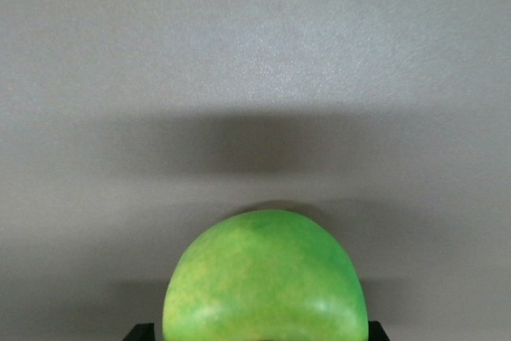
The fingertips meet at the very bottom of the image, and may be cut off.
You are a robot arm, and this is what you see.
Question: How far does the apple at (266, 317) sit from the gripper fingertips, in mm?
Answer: It measures 59 mm.

